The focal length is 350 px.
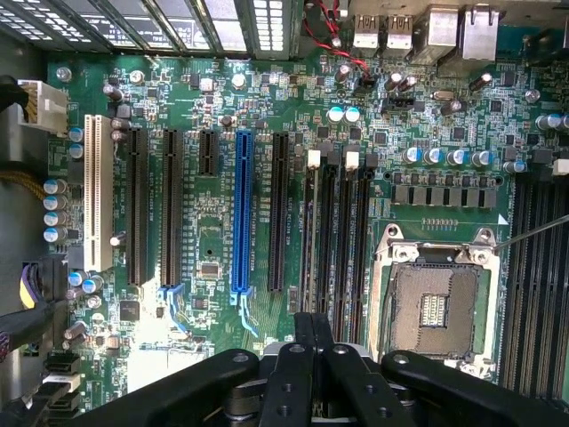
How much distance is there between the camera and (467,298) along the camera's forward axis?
0.21m

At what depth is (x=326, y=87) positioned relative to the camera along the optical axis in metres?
0.20

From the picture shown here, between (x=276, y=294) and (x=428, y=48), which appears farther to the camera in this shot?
(x=276, y=294)

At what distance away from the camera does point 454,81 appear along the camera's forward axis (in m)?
0.20

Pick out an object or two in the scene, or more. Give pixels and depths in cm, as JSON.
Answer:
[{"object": "bare processor socket", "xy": [436, 302], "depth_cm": 20.8}]

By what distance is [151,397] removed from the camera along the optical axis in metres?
0.08

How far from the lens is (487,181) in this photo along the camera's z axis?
20.4 centimetres

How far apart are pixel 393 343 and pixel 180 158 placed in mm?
166

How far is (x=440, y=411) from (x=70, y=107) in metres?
0.23

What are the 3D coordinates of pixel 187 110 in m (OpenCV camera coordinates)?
(-0.056, -0.061, 0.201)

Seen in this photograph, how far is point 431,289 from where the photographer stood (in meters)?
0.21

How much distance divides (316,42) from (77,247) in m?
0.18

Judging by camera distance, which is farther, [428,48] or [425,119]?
[425,119]

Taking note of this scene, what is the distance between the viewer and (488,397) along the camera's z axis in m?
0.08

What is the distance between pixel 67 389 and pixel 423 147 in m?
0.25

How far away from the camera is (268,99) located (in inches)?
7.90

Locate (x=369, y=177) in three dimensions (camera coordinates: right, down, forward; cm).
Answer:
(4.7, -2.2, 19.2)
